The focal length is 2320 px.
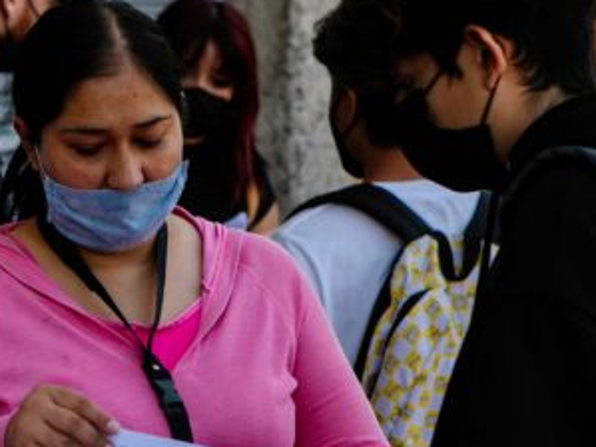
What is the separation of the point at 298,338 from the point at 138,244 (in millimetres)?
235

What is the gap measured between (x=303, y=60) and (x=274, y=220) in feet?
3.97

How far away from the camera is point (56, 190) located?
280 cm

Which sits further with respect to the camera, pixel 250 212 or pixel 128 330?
pixel 250 212

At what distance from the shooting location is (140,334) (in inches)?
108

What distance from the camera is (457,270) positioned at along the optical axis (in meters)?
3.45

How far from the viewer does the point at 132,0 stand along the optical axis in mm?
5855

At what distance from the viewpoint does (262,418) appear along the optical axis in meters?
2.75

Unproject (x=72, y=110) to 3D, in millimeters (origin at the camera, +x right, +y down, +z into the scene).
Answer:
(-277, -138, 2840)

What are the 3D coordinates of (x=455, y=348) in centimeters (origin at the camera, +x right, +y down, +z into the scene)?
(23, 18, 336)

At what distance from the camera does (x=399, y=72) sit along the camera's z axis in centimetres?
262

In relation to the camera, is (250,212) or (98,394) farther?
(250,212)

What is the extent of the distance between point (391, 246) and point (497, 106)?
0.98 meters

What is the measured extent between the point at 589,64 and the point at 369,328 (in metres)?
0.94

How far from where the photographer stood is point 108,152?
2.83m

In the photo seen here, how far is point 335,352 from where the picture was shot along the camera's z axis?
2913 mm

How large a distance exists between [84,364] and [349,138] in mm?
976

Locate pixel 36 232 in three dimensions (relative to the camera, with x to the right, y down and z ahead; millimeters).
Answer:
(-318, 11, 2815)

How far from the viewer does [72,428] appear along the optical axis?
243cm

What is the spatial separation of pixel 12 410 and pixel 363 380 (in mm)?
892

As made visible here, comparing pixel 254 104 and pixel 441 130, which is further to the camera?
pixel 254 104
